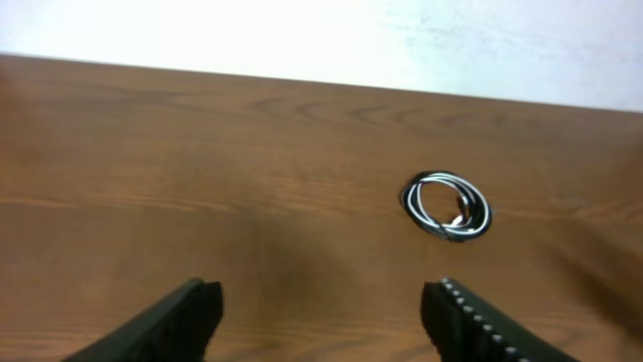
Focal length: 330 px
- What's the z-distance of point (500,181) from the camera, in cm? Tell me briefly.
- Its depth is about 60 centimeters.
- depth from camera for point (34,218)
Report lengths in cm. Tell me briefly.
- Depth: 43 centimeters.
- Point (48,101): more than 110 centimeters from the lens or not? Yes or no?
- No.
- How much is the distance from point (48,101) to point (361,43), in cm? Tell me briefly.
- Close to 59 centimeters.
